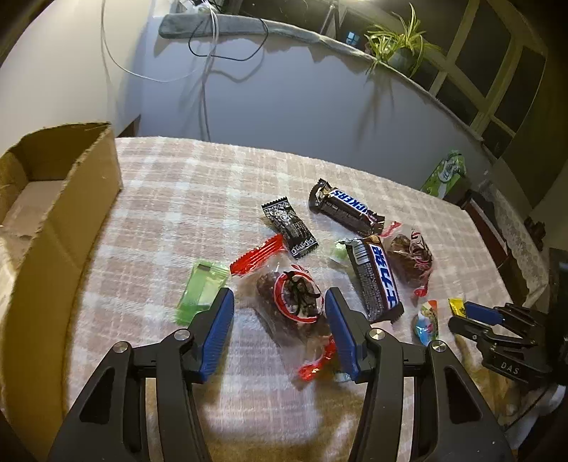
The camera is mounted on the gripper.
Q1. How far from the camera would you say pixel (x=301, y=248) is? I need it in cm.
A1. Roughly 17.1 cm

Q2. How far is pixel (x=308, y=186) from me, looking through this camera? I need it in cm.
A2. Roughly 23.0 cm

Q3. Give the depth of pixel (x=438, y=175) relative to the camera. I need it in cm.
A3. Roughly 70.8 cm

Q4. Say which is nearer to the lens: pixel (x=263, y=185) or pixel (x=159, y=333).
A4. Pixel (x=159, y=333)

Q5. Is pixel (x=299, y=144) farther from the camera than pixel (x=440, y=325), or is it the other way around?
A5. Pixel (x=299, y=144)

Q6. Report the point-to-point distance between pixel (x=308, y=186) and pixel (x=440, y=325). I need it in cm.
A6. Roughly 20.5 cm

